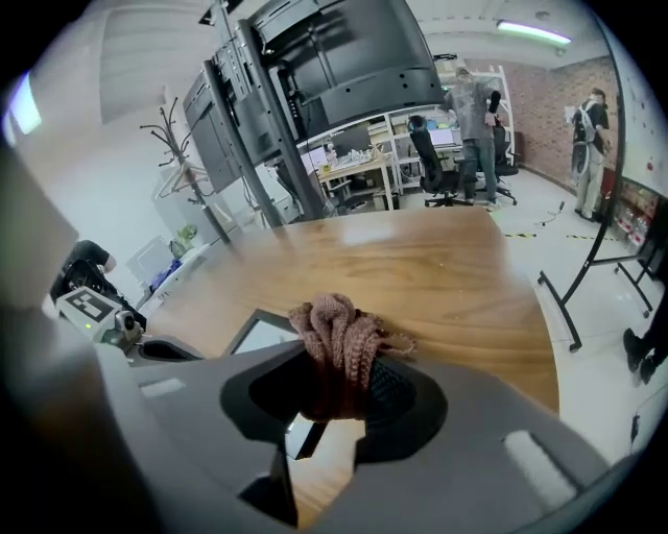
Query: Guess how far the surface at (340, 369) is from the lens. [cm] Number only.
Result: 7.0
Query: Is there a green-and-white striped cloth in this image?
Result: nope
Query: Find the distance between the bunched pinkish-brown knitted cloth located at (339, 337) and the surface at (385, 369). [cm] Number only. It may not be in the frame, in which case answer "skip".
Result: 2.4
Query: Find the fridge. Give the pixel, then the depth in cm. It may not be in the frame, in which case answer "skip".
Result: skip
